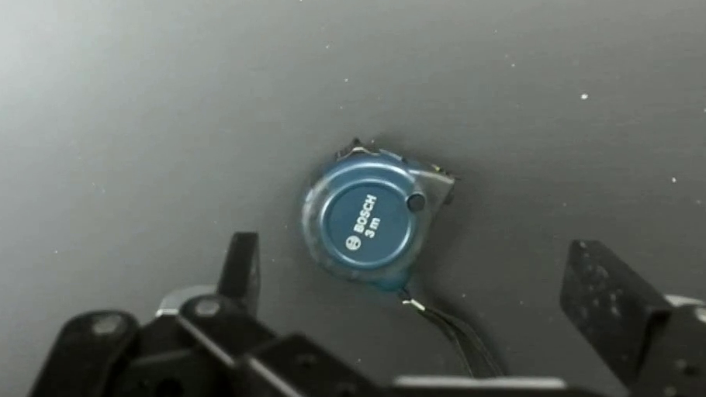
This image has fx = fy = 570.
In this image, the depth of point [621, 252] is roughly 0.290 meters.
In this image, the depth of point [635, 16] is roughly 0.262 meters.
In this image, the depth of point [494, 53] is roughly 0.265 meters.
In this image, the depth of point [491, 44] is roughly 0.264 meters.
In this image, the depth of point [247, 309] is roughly 0.130 meters.
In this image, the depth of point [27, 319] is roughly 0.299 meters.
